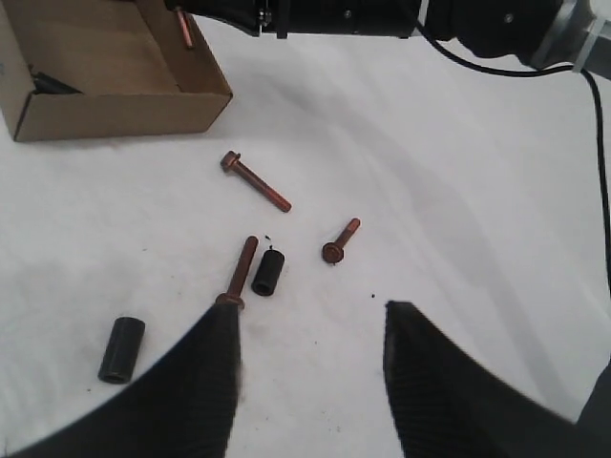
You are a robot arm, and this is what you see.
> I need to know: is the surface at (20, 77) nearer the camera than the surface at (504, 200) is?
Yep.
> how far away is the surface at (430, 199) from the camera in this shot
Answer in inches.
It's about 23.1 inches away.
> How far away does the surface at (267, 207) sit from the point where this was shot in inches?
Estimated at 16.2 inches.
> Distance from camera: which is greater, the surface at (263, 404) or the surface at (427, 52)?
The surface at (427, 52) is deeper.
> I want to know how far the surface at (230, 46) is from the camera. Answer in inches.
The camera is 19.6 inches from the surface at (230, 46).
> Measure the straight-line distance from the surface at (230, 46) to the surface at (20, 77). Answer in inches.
Around 10.1 inches.
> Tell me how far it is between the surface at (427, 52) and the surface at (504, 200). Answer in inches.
Around 12.2 inches, point to point.
